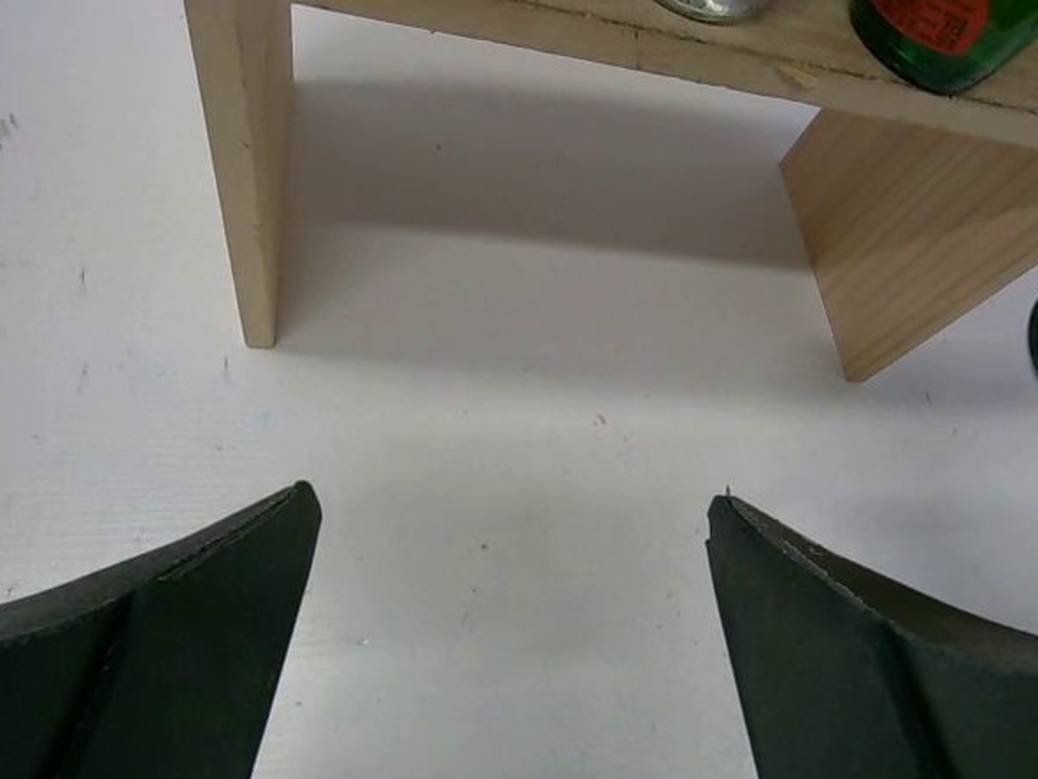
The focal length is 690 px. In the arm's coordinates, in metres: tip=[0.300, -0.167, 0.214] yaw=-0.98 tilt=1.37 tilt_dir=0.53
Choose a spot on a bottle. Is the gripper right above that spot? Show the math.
Bottle: at (944, 44)
Going straight down, the gripper lands at: (396, 652)
Offset right in the picture ≈ 0.136 m
Offset up in the picture ≈ 0.171 m
Picture right, in the arm's axes = (cos(yaw), sin(yaw)) = (cos(-0.98), sin(-0.98)) = (0.557, -0.830)
Picture up, in the arm's axes = (-sin(yaw), cos(yaw)) = (0.830, 0.557)
Move = offset right × picture right + offset up × picture up = 0.136 × (0.557, -0.830) + 0.171 × (0.830, 0.557) = (0.218, -0.018) m
New position = tip + move = (0.300, -0.167) + (0.218, -0.018) = (0.518, -0.185) m
Distance to move = √(0.218² + (-0.018)²) = 0.219 m
Lined up (within 0.02 m)? 0.219 ≥ 0.02, so no
